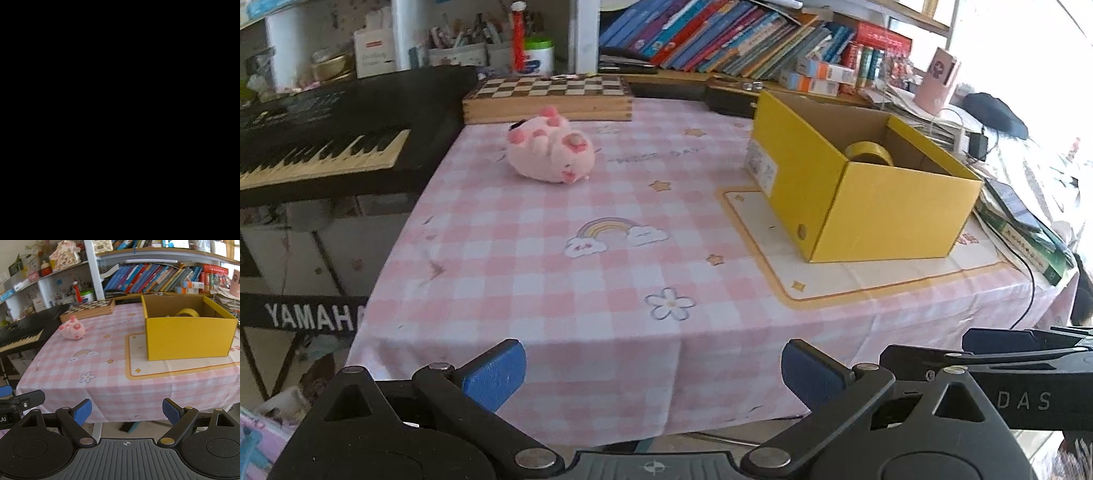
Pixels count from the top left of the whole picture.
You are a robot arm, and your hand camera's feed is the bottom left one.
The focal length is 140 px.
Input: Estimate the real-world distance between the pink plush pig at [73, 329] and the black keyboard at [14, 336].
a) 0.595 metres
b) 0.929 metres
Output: a
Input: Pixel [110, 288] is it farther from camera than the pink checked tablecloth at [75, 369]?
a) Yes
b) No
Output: a
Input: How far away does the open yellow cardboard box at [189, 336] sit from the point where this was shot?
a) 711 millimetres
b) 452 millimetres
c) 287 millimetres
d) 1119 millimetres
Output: c
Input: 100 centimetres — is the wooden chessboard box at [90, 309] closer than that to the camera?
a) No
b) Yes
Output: b
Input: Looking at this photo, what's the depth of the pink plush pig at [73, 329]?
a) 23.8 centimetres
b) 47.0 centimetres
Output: b
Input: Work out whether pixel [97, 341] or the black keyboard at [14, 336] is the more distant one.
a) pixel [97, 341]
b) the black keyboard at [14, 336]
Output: b
